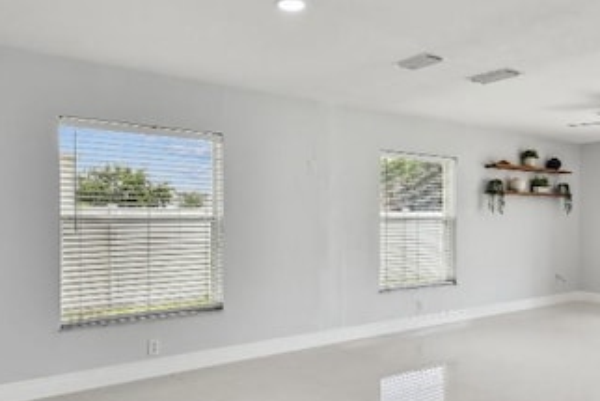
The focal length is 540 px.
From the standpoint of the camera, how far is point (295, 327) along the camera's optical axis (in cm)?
546

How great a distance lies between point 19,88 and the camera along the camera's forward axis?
405cm

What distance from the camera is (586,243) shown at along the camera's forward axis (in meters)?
8.60

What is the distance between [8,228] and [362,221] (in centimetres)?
347

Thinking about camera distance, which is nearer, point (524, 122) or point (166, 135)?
point (166, 135)

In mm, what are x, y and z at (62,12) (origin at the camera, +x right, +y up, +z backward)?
(-1438, 1142, -3320)

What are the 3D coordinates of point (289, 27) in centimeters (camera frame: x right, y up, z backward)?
(-6, 113, -352)

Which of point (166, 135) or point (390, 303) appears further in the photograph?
point (390, 303)

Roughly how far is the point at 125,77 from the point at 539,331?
5286mm

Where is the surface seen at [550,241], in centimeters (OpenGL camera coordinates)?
(388, -64, -821)

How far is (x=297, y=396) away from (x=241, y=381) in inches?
23.7

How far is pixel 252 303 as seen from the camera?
203 inches

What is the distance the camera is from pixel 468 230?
710 centimetres

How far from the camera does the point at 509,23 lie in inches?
135

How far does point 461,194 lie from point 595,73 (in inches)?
106

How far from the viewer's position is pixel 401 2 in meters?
3.10

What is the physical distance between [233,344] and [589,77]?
4.02 m

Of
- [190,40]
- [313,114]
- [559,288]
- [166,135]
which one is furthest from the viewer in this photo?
[559,288]

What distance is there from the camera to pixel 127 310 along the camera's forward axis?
4.51 metres

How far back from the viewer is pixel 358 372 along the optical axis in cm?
469

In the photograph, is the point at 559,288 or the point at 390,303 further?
the point at 559,288

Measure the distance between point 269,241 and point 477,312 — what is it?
3472 millimetres

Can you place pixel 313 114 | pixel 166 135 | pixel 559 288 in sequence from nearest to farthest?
pixel 166 135, pixel 313 114, pixel 559 288
